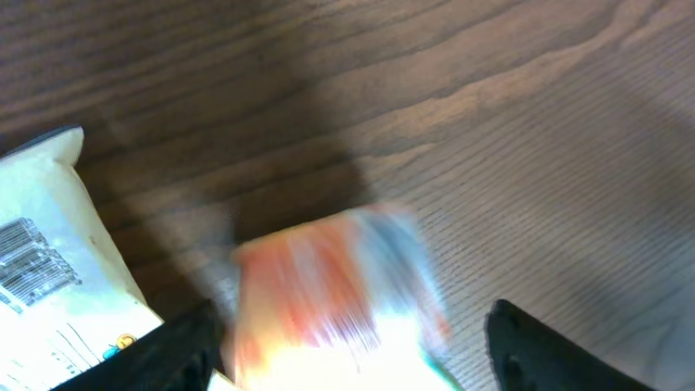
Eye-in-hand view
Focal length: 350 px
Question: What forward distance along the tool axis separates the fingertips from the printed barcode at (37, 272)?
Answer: Roughly 1cm

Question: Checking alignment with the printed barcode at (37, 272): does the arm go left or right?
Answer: Left

